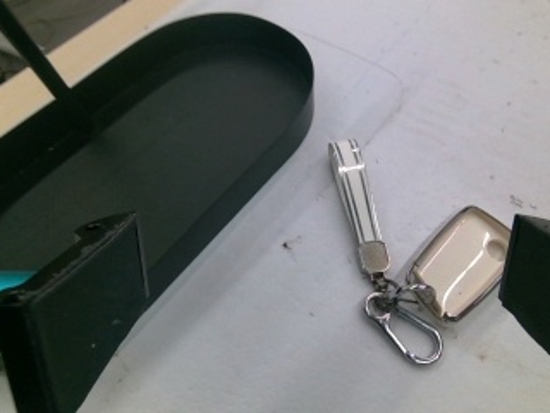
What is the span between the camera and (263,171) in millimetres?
240

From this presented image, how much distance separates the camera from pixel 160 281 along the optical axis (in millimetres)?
213

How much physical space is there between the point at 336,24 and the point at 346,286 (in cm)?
23.7

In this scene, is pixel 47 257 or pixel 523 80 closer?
pixel 47 257

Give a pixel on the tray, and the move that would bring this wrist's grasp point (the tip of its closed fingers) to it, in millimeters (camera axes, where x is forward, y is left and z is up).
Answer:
[136,147], offset (165, 115, 51)

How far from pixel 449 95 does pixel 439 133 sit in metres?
0.039

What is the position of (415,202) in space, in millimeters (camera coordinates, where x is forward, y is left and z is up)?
(235, -89, 3)

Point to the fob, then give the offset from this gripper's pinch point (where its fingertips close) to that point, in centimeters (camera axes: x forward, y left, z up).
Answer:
(461,262), offset (8.8, -8.9, -2.3)

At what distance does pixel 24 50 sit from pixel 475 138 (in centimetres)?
29.1

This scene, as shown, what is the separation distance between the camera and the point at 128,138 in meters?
0.284

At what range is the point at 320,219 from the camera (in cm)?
23.6

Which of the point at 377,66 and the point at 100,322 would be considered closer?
the point at 100,322

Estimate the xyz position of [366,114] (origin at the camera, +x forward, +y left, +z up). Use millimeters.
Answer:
(274, -68, 68)

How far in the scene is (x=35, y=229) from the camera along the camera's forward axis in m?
0.252

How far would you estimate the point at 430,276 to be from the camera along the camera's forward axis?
7.80 inches

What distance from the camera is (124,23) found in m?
0.392

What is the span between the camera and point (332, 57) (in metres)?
0.308

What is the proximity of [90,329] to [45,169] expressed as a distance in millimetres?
250

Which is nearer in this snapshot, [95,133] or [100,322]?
[100,322]
